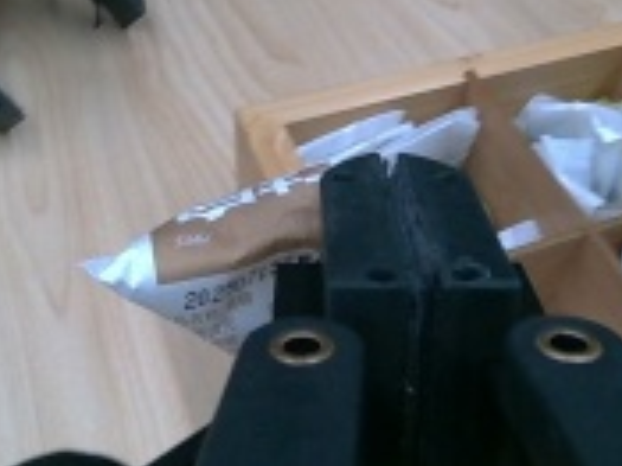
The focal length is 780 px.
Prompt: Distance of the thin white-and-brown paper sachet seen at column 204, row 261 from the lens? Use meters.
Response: 0.122

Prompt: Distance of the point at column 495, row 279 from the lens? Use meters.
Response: 0.079

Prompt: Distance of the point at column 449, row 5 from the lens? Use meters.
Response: 0.405

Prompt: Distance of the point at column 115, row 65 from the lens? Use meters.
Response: 0.365

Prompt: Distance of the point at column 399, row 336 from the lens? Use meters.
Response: 0.080

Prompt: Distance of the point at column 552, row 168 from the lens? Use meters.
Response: 0.232

